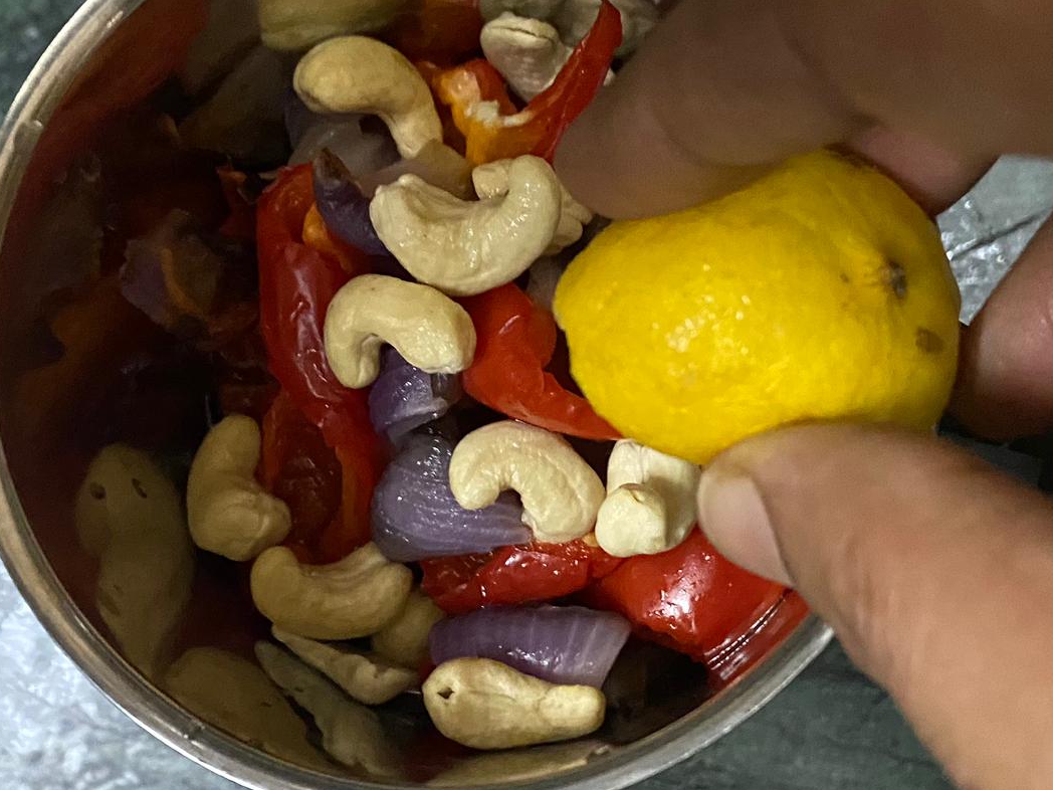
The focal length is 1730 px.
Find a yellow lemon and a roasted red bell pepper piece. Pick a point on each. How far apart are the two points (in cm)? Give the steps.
Yellow lemon: pixel (767, 311), depth ≈ 19.1 cm
Roasted red bell pepper piece: pixel (302, 350), depth ≈ 23.5 cm
Gap in the image plane ≈ 5.9 cm
Depth gap = 23.5 - 19.1 = 4.4 cm
Distance = √(gap in the image plane² + depth gap²) = √(5.9² + 4.4²) = 7.4 cm
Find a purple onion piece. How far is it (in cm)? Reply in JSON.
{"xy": [536, 642], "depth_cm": 22.6}
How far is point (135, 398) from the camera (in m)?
0.237
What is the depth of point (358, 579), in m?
0.229
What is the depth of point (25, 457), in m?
0.212
